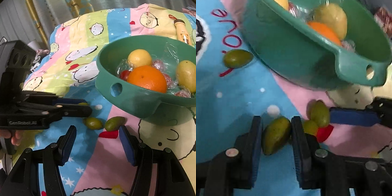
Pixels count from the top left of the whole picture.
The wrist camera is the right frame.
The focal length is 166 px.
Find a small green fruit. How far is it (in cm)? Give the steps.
Position in the image: (275, 138)
Edges: (265, 128), (285, 144)
Apparent span = sqrt((285 - 265)**2 + (144 - 128)**2) = 26 px
Physical span ~ 1.8 cm
Distance from the camera = focal length * physical span / apparent span = 166 * 1.8 / 26 = 11.5 cm
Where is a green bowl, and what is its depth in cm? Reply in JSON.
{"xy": [300, 63], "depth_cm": 13.9}
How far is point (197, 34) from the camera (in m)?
0.16
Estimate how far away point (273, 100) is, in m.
0.16
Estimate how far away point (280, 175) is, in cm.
11.5
